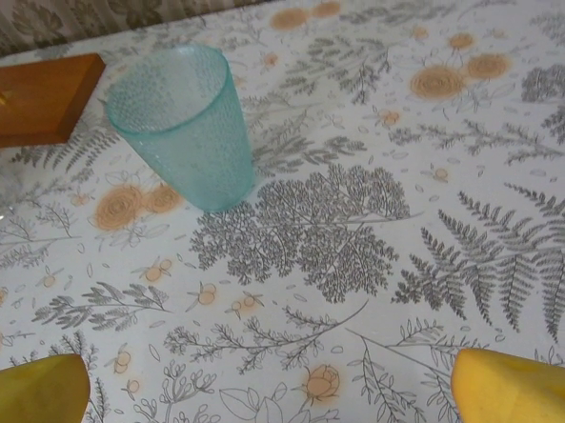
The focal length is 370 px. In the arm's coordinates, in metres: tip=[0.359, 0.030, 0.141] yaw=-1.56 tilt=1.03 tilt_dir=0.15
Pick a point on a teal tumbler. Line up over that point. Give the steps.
Teal tumbler: pixel (185, 124)
Where the gripper would land: (323, 421)
Gap right in the image ≈ -0.049 m
Gap up in the image ≈ 0.133 m
Image right, in the arm's axes = (cos(yaw), sin(yaw)) = (cos(-1.56), sin(-1.56)) = (0.011, -1.000)
Image up, in the arm's axes = (-sin(yaw), cos(yaw)) = (1.000, 0.011)
Move = gap right * image right + gap up * image up = -0.049 * (0.011, -1.000) + 0.133 * (1.000, 0.011) = (0.132, 0.050) m
Target = tip + move = (0.359, 0.030) + (0.132, 0.050) = (0.491, 0.080) m
Distance to move = sqrt(0.132^2 + 0.050^2) = 0.141 m
Lined up before moving (within 0.02 m)? 0.141 >= 0.02, so no
